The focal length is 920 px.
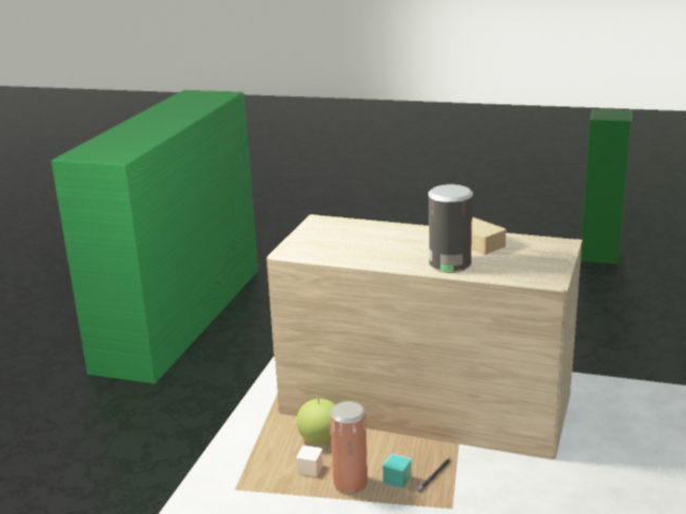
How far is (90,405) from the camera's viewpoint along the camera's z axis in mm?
2782

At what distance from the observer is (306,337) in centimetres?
151.5

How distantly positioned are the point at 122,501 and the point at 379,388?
1.134m

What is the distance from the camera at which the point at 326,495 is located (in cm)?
139.0

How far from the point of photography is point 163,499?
7.738ft

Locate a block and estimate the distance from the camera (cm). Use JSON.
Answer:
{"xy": [397, 470], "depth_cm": 138.8}

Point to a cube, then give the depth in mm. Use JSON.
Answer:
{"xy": [309, 460], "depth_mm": 1423}

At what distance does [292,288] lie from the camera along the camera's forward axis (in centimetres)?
148.6

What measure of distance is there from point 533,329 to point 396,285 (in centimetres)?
21.6

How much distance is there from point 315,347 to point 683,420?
624mm

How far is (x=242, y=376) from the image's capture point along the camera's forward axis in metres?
2.908

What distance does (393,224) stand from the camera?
5.241ft

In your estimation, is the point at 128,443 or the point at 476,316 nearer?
the point at 476,316

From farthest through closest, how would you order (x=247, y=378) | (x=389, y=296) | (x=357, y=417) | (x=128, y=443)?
(x=247, y=378) > (x=128, y=443) > (x=389, y=296) > (x=357, y=417)

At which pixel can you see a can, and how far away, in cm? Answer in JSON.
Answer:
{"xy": [450, 228], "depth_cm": 137.1}

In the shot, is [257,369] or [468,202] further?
[257,369]

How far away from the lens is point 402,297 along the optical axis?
1425 millimetres

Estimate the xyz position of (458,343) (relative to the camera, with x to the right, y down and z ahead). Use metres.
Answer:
(0.178, 0.133, 1.424)

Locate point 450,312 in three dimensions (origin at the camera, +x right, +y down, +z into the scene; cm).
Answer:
(16.4, 8.4, 140.7)

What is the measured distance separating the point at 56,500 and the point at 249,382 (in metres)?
0.714
